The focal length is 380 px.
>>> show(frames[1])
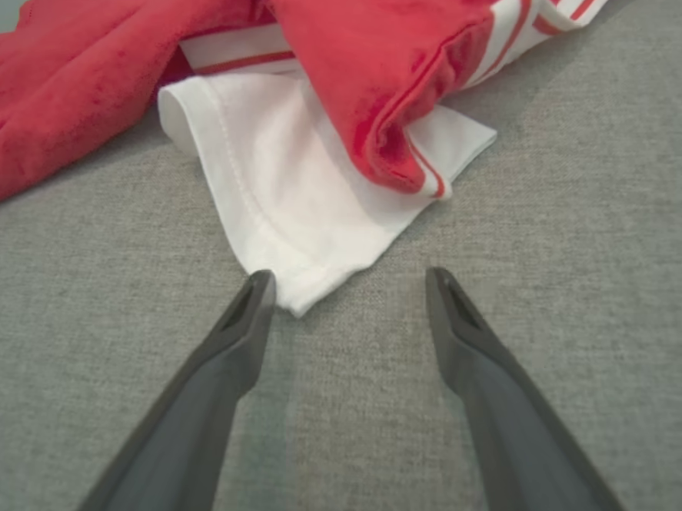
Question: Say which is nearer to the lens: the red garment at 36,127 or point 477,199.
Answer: point 477,199

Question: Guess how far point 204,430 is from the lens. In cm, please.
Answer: 6.6

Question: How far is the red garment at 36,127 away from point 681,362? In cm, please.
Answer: 22.3

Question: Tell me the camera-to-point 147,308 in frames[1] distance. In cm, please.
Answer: 12.0

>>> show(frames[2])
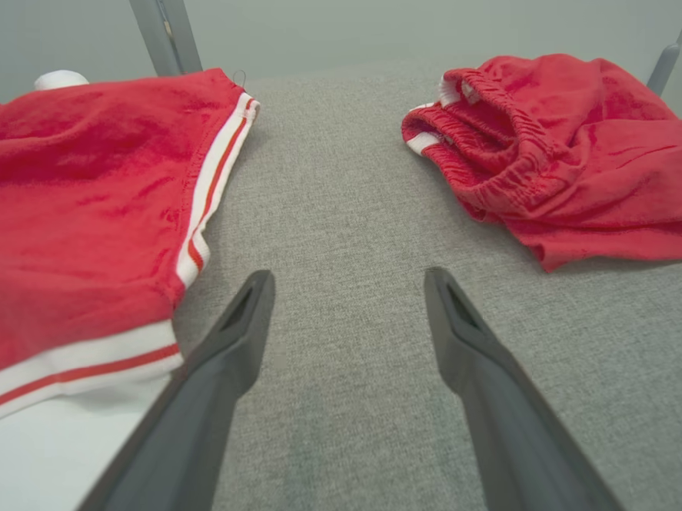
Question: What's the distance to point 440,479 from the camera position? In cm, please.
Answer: 12.8

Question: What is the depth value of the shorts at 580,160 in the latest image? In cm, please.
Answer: 17.4

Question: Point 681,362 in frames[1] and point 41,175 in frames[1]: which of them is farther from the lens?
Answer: point 41,175 in frames[1]

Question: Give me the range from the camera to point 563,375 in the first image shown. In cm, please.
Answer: 9.2

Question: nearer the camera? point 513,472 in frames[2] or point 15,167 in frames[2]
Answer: point 513,472 in frames[2]

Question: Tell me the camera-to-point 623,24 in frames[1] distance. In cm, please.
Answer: 15.7

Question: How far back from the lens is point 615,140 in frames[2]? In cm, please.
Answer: 20.0

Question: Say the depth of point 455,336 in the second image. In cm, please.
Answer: 8.3

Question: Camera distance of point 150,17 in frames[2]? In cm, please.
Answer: 56.6

